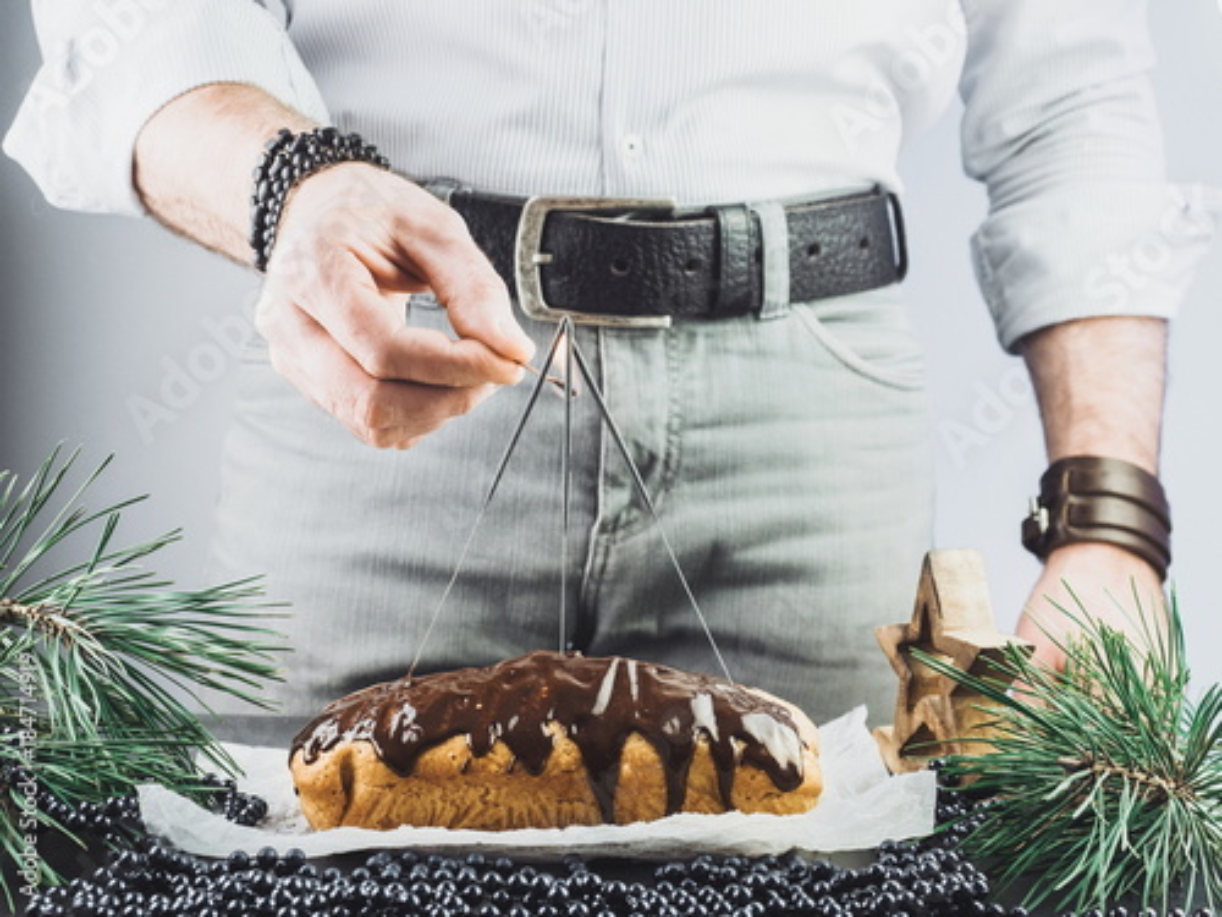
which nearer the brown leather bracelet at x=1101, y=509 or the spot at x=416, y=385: the spot at x=416, y=385
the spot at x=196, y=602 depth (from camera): 88.1cm
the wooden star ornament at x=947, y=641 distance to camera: 92.0cm
